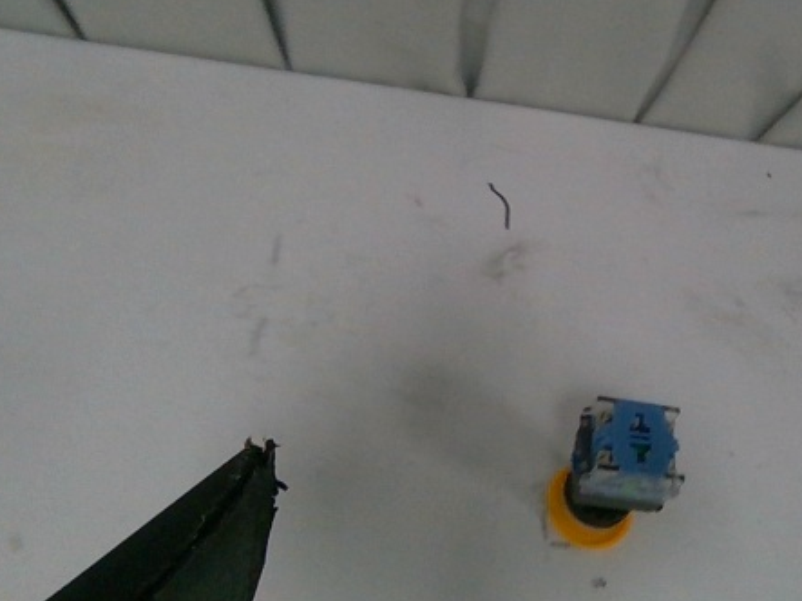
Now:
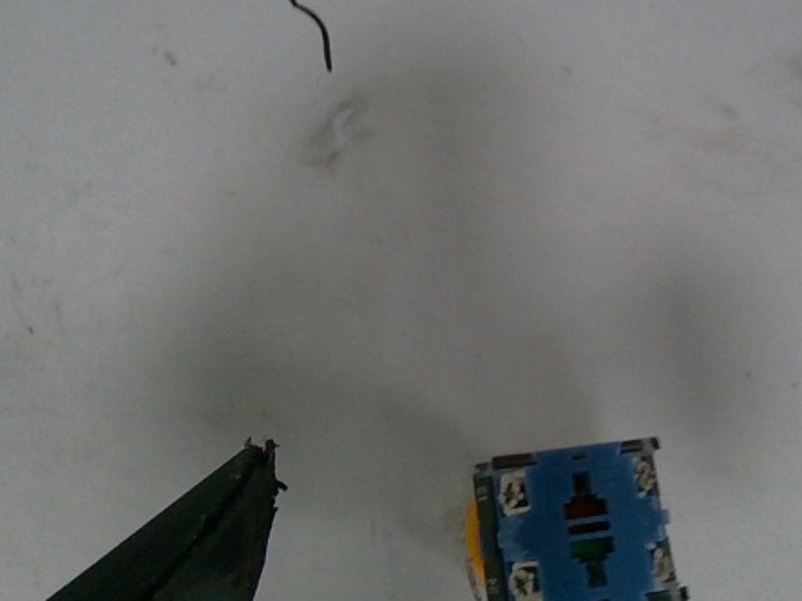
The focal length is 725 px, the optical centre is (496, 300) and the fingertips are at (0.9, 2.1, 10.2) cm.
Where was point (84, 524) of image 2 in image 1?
[323, 433]
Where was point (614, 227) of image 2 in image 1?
[661, 349]
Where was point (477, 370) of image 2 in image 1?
[567, 405]
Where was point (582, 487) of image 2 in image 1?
[639, 419]
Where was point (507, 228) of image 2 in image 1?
[597, 335]
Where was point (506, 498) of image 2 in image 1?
[601, 417]
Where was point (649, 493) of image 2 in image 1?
[671, 430]
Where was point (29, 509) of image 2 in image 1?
[294, 418]
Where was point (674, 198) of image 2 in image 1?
[700, 343]
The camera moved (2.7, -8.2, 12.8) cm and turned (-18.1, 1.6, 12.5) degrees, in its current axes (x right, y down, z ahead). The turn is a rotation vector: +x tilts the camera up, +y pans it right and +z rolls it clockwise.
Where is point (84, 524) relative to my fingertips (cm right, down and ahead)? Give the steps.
In image 1: (323, 433)
Lens distortion: small
Without the rotation = (323, 433) rotated by (18.1, -1.6, -12.5) degrees = (312, 240)
Disparity in y = 240 - 524 = -284 px
Pixels from centre = 240 - 300 = -60 px
Depth = (focal length * move down - pixels from centre * move ahead) / disparity = (725 * (-8.2) - (-60) * 12.8) / (-284) = (-5945 - (-768)) / (-284) = -5177 / (-284) = 18.2 cm
Right of the camera ~ -10.5 cm
Down from the camera ~ 5.7 cm
Offset = (right, down, depth) - fingertips = (-10.5, 5.7, 18.2) - (0.9, 2.1, 10.2) = (-11.4, 3.6, 8.0) cm
If I closed now, would that point be between the fingertips? no
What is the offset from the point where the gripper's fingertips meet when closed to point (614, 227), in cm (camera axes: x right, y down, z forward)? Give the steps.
In image 1: (661, 349)
Lens distortion: small
Without the rotation = (661, 349) rotated by (18.1, -1.6, -12.5) degrees = (627, 82)
Disparity in y = 82 - 227 = -145 px
Pixels from centre = 82 - 300 = -218 px
Depth = (focal length * move down - pixels from centre * move ahead) / disparity = (725 * (-8.2) - (-218) * 12.8) / (-145) = (-5945 - (-2790.4)) / (-145) = -3154.6 / (-145) = 21.8 cm
Right of the camera = (x - centre x) * depth / focal length = (614 - 496) * 21.8 / 725 = 3.5 cm
Down from the camera = (y - centre y) * depth / focal length = (227 - 300) * 21.8 / 725 = -2.2 cm
Offset = (right, down, depth) - fingertips = (3.5, -2.2, 21.8) - (0.9, 2.1, 10.2) = (2.6, -4.3, 11.6) cm
If I closed now, would that point be between the fingertips? no
